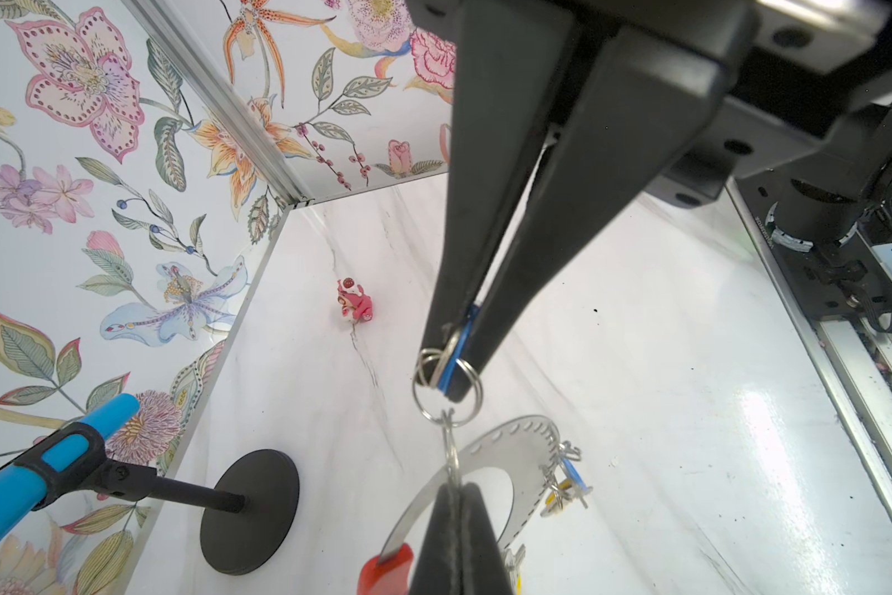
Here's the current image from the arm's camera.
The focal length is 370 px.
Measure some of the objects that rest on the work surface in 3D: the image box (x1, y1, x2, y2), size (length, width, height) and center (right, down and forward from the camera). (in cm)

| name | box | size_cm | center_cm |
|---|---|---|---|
| black microphone stand | [9, 422, 300, 575] | [10.8, 9.7, 18.8] | [-23.7, 16.8, 35.3] |
| small pink figurine | [338, 278, 373, 324] | [3.4, 2.5, 5.8] | [-12.1, 0.9, 50.5] |

